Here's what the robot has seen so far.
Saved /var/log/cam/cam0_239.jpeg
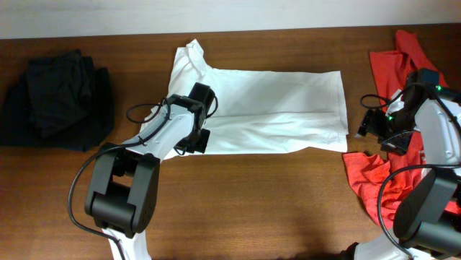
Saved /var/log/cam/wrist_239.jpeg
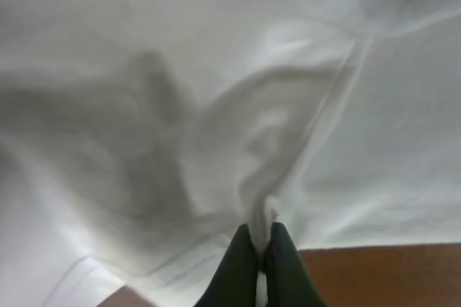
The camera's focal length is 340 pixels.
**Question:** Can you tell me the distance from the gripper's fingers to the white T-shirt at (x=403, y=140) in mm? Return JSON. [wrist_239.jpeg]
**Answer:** {"result_mm": 48}

